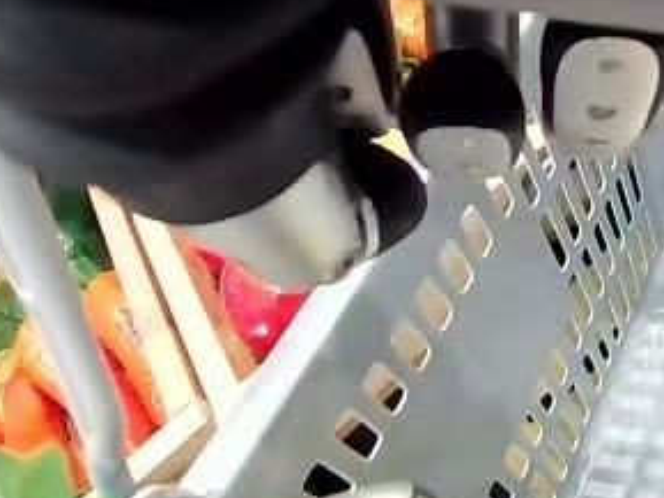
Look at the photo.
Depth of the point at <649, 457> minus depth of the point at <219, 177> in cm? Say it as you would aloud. Twenty-two centimetres
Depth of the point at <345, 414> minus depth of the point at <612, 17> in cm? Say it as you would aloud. Thirteen centimetres
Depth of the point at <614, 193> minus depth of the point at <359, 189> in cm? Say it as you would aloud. Nineteen centimetres
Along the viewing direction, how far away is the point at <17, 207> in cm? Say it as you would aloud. Seventeen centimetres
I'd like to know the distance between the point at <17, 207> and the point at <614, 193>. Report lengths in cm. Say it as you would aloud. Twenty-three centimetres
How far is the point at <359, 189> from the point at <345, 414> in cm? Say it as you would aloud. Ten centimetres
